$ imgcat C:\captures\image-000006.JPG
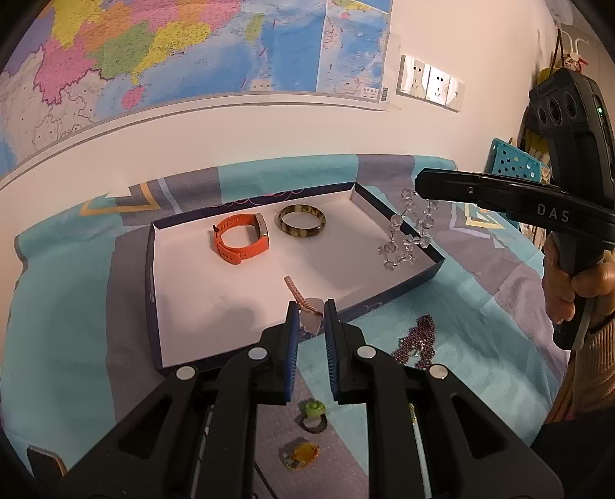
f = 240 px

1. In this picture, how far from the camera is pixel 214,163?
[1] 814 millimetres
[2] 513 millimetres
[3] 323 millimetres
3
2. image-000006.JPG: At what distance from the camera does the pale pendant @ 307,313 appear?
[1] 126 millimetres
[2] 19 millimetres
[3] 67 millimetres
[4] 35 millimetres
1
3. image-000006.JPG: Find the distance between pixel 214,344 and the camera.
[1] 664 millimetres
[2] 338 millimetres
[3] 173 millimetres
3
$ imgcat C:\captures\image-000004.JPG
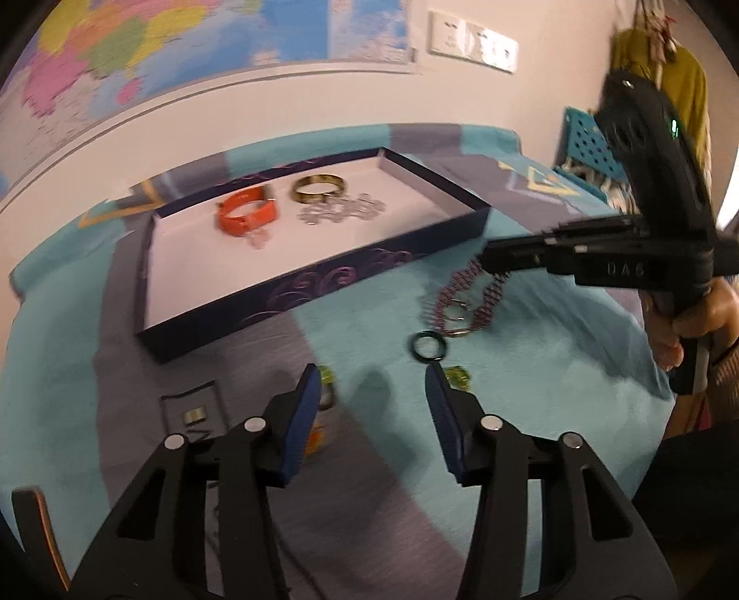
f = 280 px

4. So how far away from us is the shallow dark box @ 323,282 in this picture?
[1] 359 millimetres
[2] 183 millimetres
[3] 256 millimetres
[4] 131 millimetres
2
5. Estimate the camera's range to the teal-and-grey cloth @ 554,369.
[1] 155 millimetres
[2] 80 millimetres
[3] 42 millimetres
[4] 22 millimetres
1
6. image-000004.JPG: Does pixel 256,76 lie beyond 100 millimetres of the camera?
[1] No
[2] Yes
2
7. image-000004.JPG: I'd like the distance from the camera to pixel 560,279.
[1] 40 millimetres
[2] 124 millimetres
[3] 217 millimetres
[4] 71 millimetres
3
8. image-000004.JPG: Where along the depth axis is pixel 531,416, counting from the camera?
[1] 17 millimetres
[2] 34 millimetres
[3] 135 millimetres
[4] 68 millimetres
3
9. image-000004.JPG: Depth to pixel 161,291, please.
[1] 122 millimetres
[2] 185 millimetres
2
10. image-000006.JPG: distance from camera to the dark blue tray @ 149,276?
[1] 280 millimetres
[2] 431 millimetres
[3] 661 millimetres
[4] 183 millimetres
4
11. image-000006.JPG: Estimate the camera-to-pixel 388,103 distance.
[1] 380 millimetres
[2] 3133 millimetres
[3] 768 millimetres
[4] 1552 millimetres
1
